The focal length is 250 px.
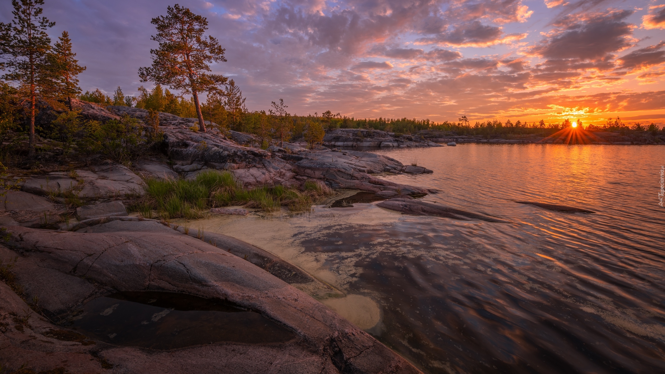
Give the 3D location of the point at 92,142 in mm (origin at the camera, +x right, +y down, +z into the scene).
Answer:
(-10681, -1968, 11289)

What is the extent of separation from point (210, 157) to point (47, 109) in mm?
10059

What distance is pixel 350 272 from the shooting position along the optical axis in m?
4.87

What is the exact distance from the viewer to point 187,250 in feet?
13.0

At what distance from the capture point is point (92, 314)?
2.84 m

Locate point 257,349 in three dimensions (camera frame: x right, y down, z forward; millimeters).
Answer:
(-721, 1552, 2428)

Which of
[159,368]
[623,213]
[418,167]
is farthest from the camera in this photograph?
[418,167]

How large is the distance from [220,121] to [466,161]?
92.1ft

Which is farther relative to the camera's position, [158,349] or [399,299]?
[399,299]

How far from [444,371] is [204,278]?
3101mm

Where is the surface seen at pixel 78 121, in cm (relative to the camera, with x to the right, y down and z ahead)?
(-1139, -295, 1139)

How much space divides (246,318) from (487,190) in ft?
46.8

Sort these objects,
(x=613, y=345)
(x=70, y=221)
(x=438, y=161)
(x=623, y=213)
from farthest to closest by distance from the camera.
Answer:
(x=438, y=161), (x=623, y=213), (x=70, y=221), (x=613, y=345)

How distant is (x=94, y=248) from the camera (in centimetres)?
370

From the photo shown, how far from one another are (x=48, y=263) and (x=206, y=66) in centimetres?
2154

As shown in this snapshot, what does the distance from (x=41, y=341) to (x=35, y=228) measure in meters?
3.55

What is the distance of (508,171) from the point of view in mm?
20562

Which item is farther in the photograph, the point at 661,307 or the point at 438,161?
the point at 438,161

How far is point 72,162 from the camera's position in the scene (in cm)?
1107

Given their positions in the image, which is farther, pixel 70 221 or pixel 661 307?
pixel 70 221

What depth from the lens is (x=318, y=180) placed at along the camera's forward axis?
1375 cm

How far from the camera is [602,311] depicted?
3932mm

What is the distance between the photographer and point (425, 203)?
9.71 m
